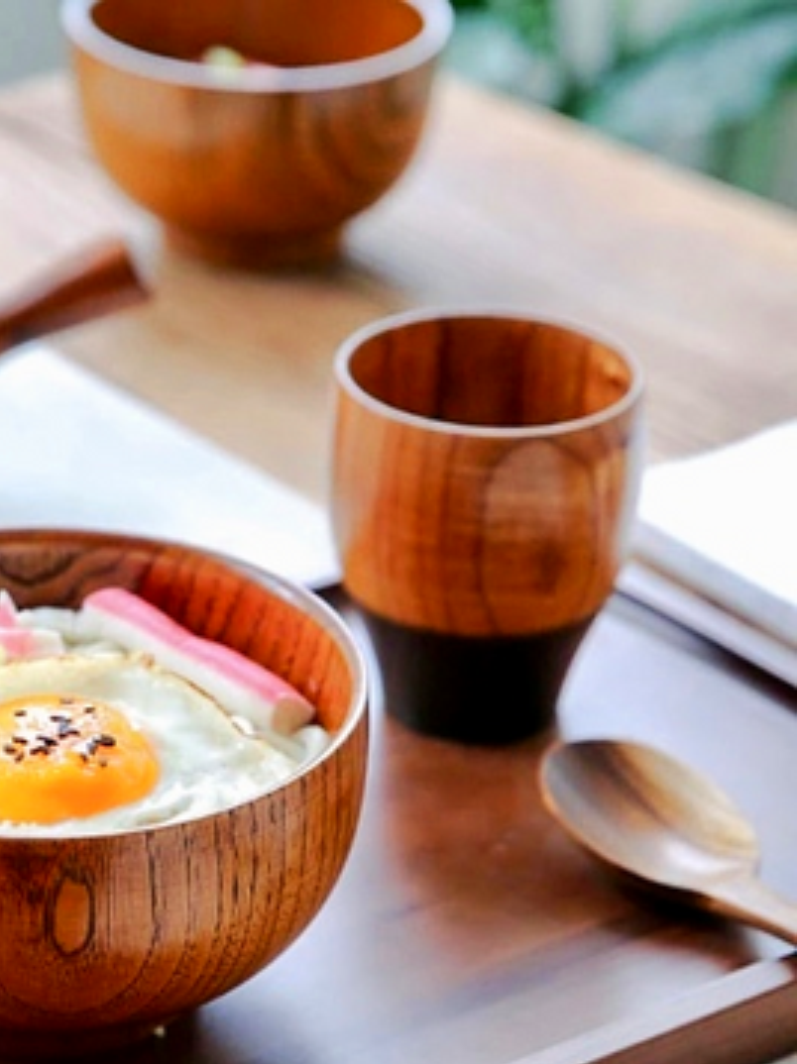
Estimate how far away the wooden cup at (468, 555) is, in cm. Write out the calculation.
Endpoints: (484, 314), (484, 745)
Physical size ≈ 10.4 cm
Size in the image = 745 - 314 = 431 px
Focal length ≈ 4780 px
Distance = focal length × physical size / size in the image = 4780 × 10.4 / 431 = 115.3 cm
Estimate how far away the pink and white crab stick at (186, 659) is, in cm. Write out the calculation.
Endpoints: (88, 595), (311, 724)
Physical size ≈ 5.8 cm
Size in the image = √((311 - 88)² + (724 - 595)²) = 258 px
Distance = focal length × physical size / size in the image = 4780 × 5.8 / 258 = 107.5 cm
